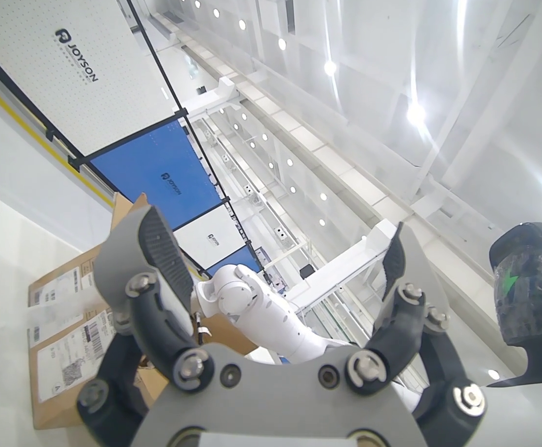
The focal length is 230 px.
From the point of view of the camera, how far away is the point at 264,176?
8.083 meters

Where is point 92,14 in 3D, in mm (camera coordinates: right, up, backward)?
(-1310, 1520, -1530)

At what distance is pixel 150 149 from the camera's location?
8.129ft

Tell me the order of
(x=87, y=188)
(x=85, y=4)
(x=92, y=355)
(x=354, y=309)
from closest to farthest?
(x=92, y=355), (x=85, y=4), (x=87, y=188), (x=354, y=309)

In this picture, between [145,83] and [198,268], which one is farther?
[198,268]

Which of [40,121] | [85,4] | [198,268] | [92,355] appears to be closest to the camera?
[92,355]

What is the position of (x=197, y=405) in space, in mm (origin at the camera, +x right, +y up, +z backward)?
(-17, -43, -55)

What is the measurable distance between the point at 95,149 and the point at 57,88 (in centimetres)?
58.8

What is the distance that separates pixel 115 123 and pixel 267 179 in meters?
6.120

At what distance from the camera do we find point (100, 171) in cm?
237.1

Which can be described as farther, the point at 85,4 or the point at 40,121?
the point at 40,121

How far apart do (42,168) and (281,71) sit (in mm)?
6119

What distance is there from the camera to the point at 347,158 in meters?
5.682

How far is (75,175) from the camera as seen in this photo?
2.147 m

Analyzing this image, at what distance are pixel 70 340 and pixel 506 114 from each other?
4.396 m

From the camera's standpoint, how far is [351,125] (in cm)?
509.5

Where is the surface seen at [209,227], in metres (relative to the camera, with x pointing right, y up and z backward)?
(-1.024, -0.072, -3.933)

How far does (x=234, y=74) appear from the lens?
7.470 metres

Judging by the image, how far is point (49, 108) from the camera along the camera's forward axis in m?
1.804

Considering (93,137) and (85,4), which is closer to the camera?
(85,4)

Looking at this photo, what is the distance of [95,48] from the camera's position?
1683 mm

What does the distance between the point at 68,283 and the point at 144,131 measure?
7.804ft

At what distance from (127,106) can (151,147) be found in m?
0.473
